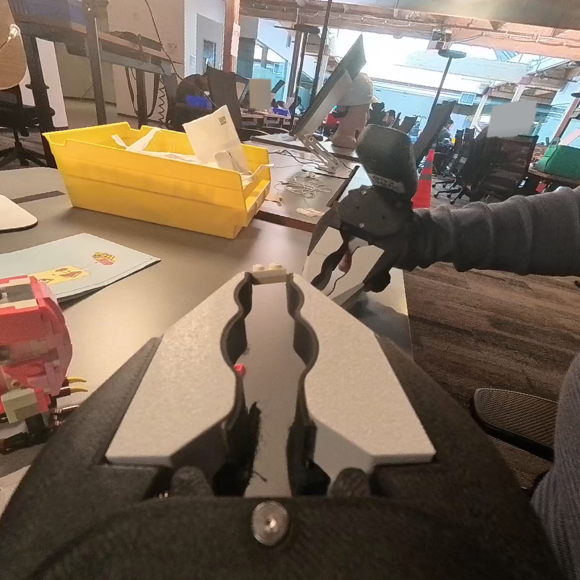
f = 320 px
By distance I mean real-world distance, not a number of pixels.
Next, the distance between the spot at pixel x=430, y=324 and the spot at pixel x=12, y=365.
1809 millimeters.

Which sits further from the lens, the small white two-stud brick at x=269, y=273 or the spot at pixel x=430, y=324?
The spot at pixel x=430, y=324.

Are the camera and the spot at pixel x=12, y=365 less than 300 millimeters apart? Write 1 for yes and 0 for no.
1

